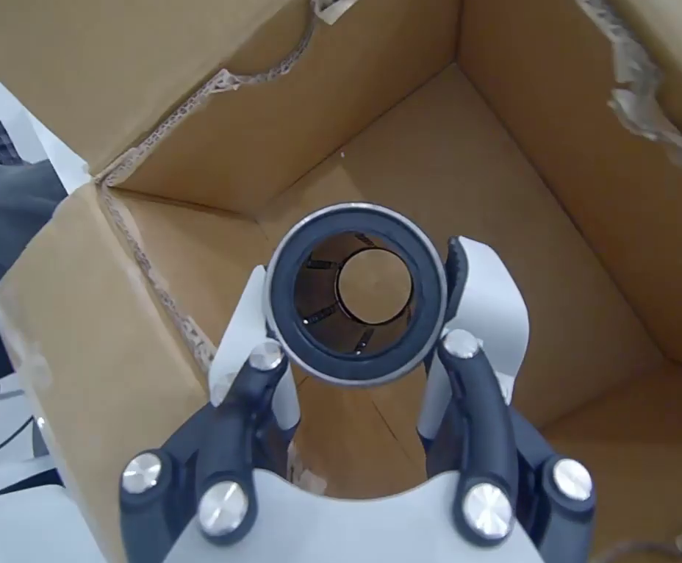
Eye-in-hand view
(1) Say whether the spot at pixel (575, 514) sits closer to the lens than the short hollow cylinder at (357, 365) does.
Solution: yes
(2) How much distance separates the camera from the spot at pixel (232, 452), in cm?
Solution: 7 centimetres
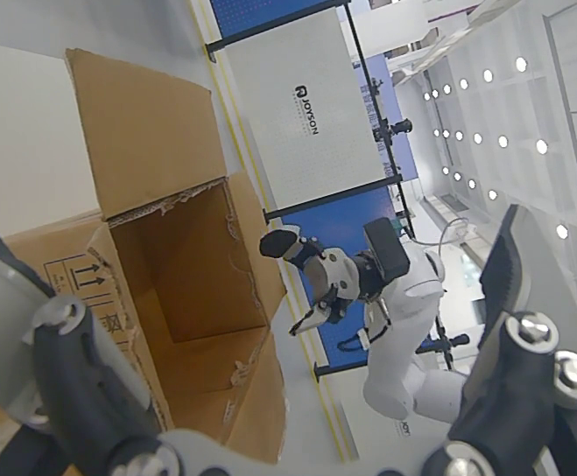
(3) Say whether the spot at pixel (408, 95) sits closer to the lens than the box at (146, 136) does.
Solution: no
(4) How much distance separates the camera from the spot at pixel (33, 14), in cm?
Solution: 140 centimetres
